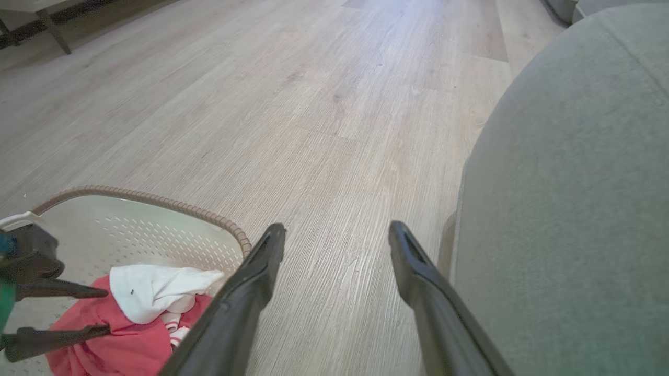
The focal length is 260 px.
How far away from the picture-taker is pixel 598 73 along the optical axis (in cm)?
16.5

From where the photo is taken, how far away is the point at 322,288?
1.291ft

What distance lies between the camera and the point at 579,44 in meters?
0.20

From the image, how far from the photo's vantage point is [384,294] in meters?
0.39

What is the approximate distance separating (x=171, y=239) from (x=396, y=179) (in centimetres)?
40.1

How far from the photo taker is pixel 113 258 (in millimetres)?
377

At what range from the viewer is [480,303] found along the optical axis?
0.644 feet

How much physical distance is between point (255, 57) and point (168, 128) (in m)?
0.41

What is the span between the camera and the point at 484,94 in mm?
742

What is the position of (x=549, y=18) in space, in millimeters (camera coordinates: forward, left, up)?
(1180, -1021, 807)

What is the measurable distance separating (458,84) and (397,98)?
214 mm

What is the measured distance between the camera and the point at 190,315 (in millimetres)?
306

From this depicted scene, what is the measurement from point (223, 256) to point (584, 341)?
1.036 ft

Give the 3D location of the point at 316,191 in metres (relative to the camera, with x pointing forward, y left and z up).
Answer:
(0.509, 0.033, -0.006)

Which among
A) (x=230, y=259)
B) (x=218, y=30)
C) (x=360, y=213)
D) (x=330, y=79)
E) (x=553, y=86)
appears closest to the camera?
(x=553, y=86)

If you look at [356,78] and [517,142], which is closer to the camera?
[517,142]

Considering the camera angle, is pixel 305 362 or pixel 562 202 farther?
pixel 305 362

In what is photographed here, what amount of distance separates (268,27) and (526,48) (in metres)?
1.00

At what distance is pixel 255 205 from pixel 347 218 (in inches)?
6.77

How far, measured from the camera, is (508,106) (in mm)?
275

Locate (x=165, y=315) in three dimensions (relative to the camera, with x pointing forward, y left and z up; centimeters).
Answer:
(29.1, 19.0, -14.4)

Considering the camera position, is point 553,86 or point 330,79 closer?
point 553,86

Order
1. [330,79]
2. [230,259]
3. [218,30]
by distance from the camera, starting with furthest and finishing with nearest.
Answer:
[218,30] > [330,79] > [230,259]
